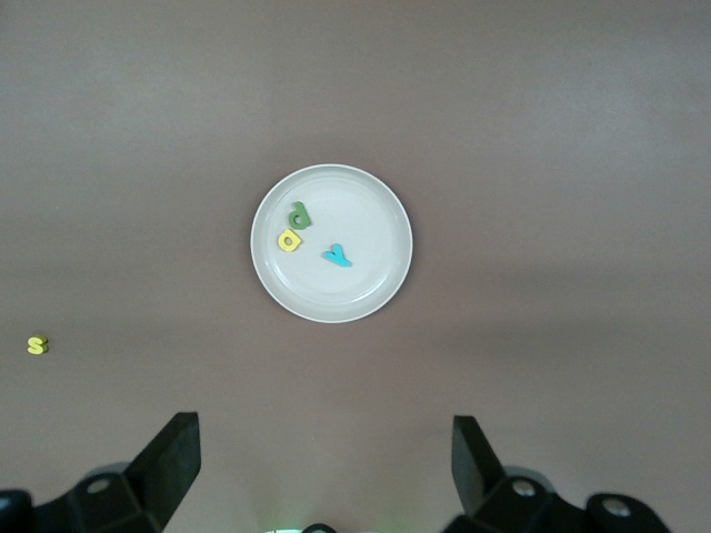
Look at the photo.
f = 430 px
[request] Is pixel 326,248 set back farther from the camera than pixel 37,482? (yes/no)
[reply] No
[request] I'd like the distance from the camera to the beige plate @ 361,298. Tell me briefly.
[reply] The beige plate @ 361,298 sits about 21.9 inches away.
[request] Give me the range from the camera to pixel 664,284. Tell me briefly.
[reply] 22.2 inches, roughly.
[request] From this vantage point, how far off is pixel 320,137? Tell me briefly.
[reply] Somewhere near 20.5 inches.
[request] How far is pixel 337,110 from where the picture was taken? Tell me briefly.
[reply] Pixel 337,110 sits about 20.3 inches away.
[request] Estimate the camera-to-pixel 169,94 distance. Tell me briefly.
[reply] The depth is 20.1 inches.
